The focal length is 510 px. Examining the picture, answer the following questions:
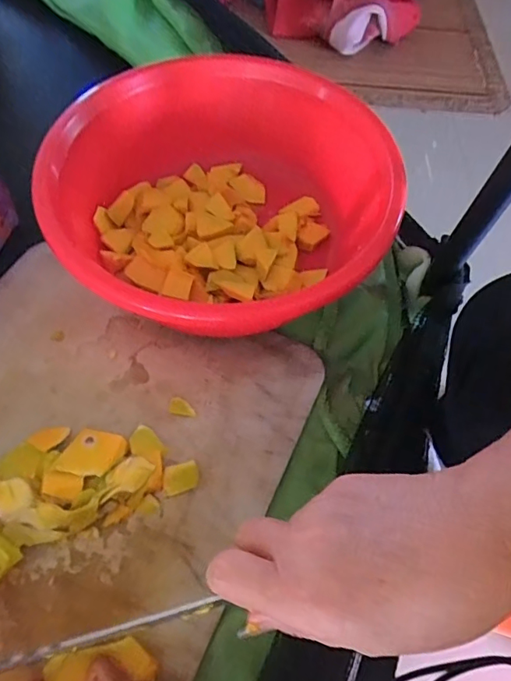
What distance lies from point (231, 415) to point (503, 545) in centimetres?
25.1

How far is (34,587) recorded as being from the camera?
0.359 metres

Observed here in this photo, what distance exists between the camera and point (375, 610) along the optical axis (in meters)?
0.210

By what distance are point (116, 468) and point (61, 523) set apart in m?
0.053

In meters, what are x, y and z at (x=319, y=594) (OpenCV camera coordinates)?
(0.027, 0.108, 0.215)

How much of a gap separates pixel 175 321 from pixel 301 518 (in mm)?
177

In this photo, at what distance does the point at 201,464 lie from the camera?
405 millimetres

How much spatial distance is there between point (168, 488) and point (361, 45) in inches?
44.81

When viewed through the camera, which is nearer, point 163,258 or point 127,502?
point 127,502

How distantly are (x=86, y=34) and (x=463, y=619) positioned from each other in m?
0.745

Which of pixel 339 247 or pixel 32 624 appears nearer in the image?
pixel 32 624

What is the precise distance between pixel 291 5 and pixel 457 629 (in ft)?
4.380

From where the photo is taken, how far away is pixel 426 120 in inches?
43.93

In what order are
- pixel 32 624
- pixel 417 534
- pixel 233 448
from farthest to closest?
1. pixel 233 448
2. pixel 32 624
3. pixel 417 534

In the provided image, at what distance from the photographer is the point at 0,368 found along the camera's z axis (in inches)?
17.29

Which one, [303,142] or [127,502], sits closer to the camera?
[127,502]

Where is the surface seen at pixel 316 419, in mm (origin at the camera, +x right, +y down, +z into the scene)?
(53, 68, 434)

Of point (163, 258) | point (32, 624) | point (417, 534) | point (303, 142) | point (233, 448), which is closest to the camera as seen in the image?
point (417, 534)

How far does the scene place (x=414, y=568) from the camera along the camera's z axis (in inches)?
8.42

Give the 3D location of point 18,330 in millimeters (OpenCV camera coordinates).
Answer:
(-214, -9, 456)

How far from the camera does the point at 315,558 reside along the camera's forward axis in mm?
226

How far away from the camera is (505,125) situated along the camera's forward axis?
116.5 centimetres

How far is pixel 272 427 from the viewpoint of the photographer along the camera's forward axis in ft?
1.410
